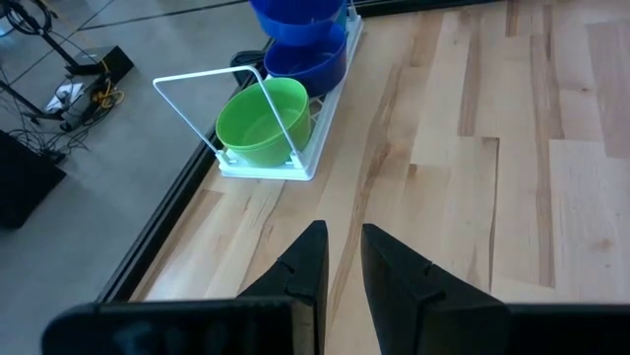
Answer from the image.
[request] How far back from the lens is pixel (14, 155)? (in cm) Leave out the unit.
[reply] 193.7
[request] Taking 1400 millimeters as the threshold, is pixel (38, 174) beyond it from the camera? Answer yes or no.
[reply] Yes.
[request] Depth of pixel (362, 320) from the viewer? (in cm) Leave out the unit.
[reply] 27.2
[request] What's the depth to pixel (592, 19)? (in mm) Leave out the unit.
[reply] 397
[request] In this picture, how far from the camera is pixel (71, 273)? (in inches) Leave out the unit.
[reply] 64.6
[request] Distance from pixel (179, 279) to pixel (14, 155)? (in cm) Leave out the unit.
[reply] 234.3
